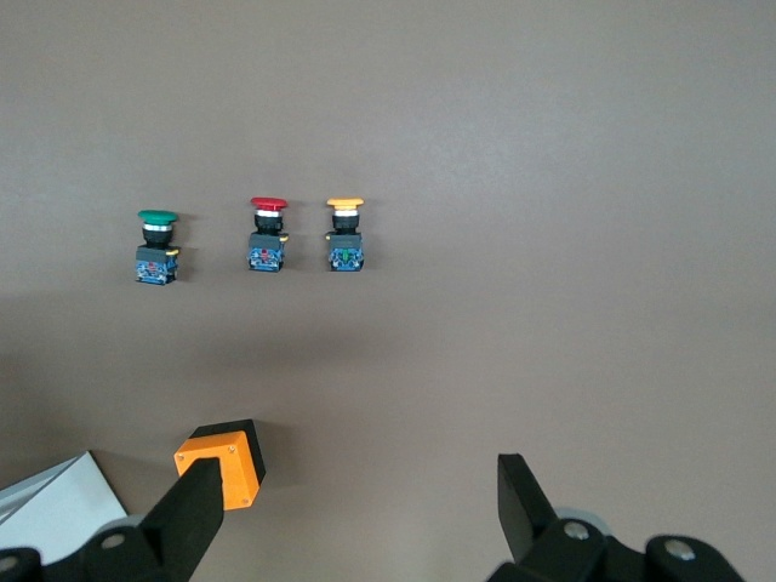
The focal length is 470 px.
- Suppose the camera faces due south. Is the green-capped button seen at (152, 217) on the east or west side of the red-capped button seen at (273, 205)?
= east
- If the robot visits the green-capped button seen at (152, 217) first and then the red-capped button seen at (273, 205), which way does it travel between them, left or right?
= right
